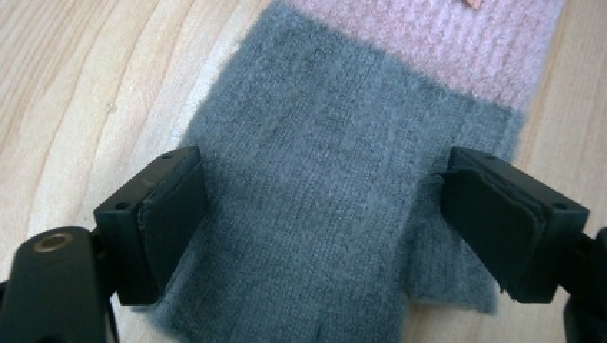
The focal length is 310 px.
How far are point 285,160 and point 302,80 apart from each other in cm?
2.9

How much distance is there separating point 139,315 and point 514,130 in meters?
0.141

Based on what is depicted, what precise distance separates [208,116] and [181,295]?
0.057 meters

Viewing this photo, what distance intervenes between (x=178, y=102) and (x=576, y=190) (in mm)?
152

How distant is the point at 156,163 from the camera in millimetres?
84

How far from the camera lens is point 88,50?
12.0 centimetres

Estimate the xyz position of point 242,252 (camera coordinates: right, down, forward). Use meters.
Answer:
(-0.019, 0.025, 0.095)

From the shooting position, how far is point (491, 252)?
75 millimetres

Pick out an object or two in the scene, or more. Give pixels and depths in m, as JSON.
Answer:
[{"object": "glove", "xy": [329, 177], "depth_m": 0.099}]

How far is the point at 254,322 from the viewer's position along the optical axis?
9.1 cm

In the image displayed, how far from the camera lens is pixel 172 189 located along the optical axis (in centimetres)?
7.6

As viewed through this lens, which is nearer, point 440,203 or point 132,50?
point 440,203

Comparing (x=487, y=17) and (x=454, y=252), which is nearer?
(x=454, y=252)

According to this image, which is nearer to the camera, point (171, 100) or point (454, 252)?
point (454, 252)

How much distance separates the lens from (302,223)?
96 millimetres

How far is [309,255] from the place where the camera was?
0.094 metres

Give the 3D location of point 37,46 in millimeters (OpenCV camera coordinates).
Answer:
(-103, -49, 119)

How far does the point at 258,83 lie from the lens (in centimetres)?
10.7
